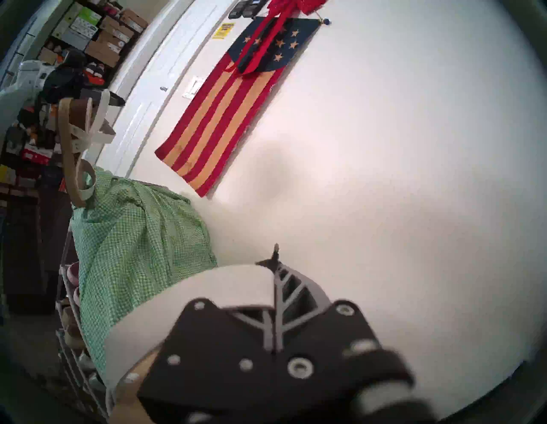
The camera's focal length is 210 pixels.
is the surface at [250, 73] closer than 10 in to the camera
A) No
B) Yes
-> A)
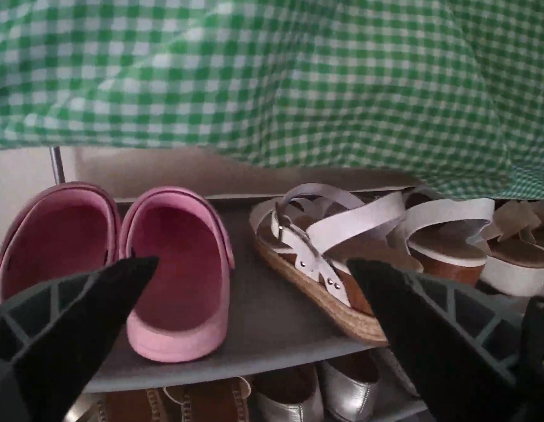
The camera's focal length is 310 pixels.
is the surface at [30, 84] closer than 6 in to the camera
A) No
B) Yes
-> B)
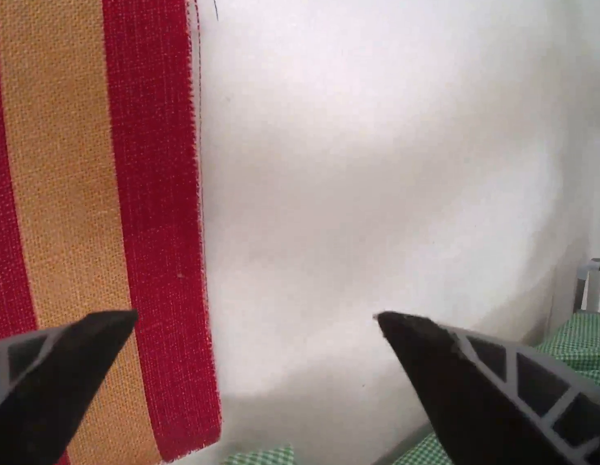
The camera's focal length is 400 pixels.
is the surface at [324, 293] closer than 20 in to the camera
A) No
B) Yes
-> B)
